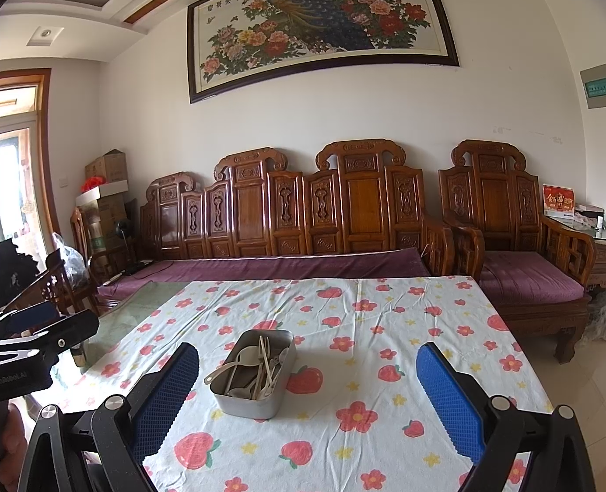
**Can you tell how far the spot at (287, 273) is from the camera (cm)?**
134

**The spot at (139, 197) and the spot at (447, 162): which is further from the camera?**
spot at (139, 197)

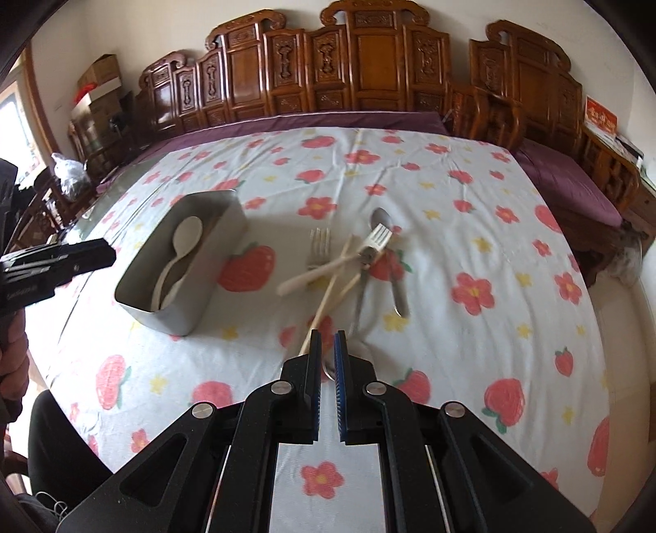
**Can you tell how far the spot at (207, 358) is from the camera (cm)?**
23

**The spot at (503, 221) and the spot at (220, 386): which is further from the camera?**
spot at (503, 221)

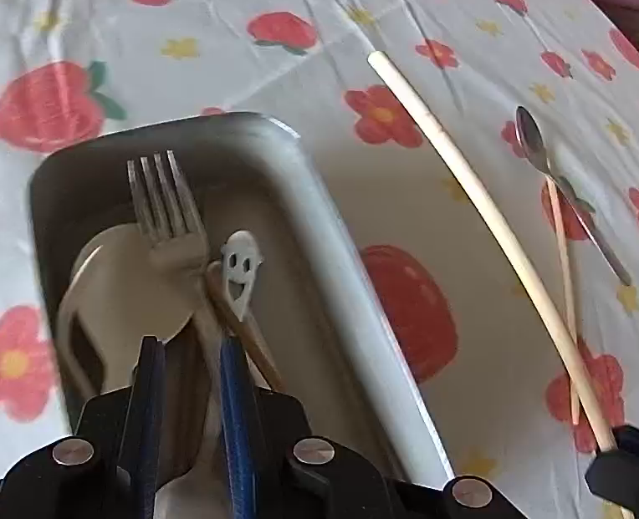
**Can you tell how far the spot at (572, 247) is from the camera (cm)?**
32

**The spot at (13, 48) and the spot at (218, 283): which is further from the camera?**
spot at (13, 48)

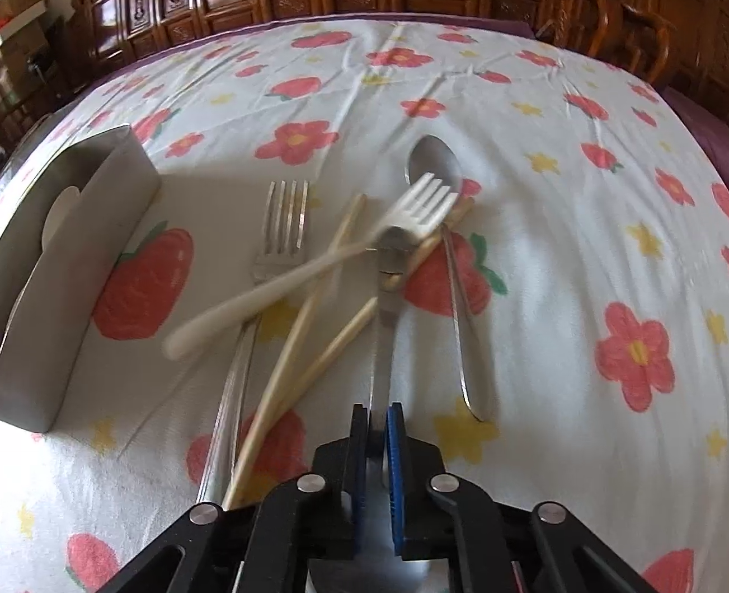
**Can you tell how far the spot at (221, 187) is from the camera (cm)?**
20

**The spot at (233, 114) and the spot at (436, 513): which is further from the camera?**
spot at (233, 114)

